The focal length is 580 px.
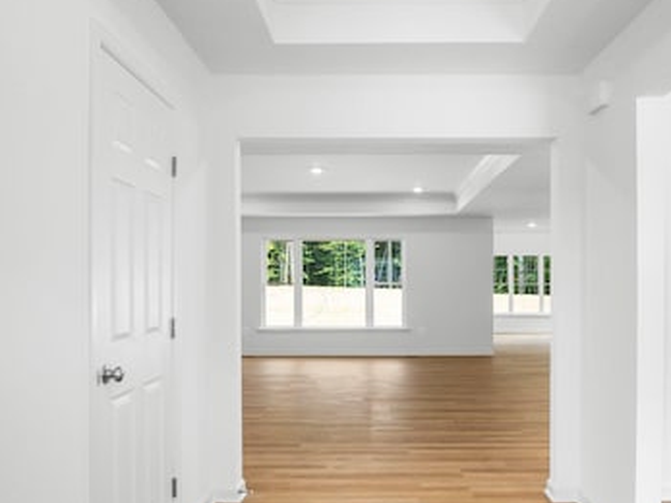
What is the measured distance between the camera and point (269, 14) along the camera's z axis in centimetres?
289

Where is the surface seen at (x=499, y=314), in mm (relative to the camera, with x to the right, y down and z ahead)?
(4104, 1580, 14040)

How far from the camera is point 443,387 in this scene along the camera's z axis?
7.08 m

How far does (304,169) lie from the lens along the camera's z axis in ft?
24.0

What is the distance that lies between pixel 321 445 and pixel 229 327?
5.48 ft

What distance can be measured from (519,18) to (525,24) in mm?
59

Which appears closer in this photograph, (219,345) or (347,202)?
(219,345)

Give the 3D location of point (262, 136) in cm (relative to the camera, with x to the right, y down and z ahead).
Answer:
(-42, -66, 343)

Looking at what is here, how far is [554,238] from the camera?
11.0 feet

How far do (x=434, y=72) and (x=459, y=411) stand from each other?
3.67m

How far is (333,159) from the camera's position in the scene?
267 inches

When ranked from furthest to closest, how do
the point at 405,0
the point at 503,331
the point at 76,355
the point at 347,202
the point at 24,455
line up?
the point at 503,331 → the point at 347,202 → the point at 405,0 → the point at 76,355 → the point at 24,455

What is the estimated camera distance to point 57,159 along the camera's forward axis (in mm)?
1824

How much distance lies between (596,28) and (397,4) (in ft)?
3.18

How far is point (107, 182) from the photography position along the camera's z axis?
2.15m

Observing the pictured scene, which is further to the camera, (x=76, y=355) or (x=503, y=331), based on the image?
(x=503, y=331)

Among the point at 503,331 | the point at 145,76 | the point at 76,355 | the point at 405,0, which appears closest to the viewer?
the point at 76,355

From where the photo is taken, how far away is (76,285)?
1.91m

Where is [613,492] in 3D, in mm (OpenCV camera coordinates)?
(1408, 1217, 2757)

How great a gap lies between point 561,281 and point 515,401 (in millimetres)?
3289

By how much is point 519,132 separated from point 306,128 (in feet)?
4.05

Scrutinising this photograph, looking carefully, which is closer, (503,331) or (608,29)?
(608,29)

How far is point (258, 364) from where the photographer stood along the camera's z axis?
362 inches
